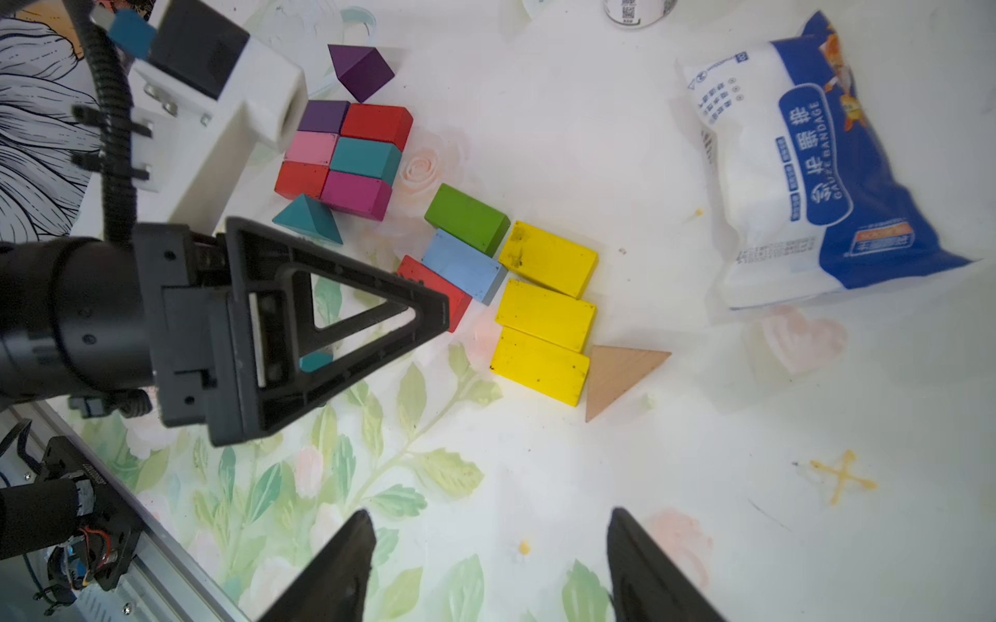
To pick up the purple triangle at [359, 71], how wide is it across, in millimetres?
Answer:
Somewhere near 42 millimetres.
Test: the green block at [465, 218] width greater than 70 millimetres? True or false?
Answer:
False.
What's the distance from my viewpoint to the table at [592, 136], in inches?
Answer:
About 9.7 inches.
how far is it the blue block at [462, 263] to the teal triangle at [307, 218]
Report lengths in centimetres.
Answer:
Straight line: 14.6 centimetres.
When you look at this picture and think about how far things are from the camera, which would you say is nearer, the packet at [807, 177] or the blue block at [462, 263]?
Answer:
Going with the packet.
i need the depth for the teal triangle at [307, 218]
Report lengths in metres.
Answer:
Somewhere near 0.293 metres.
